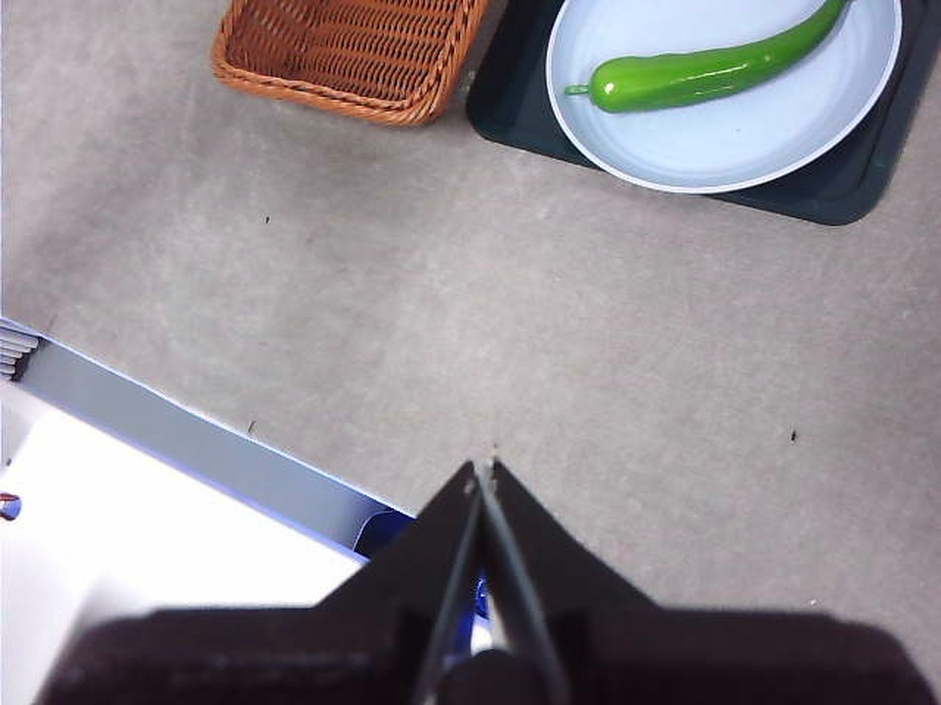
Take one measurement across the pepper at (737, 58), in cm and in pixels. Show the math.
Physical size: about 14.0 cm
Edges: (591, 98), (826, 34)
Size in pixels = sqrt((826 - 591)^2 + (98 - 34)^2) = 244 px
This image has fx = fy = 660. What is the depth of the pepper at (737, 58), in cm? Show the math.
Depth = focal length * physical size / size in pixels = 660 * 14.0 / 244 = 37.9 cm
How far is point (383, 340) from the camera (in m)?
0.45
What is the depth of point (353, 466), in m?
0.43
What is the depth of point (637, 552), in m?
0.37
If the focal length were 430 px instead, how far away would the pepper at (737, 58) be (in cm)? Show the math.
Depth = focal length * physical size / size in pixels = 430 * 14.0 / 244 = 24.7 cm
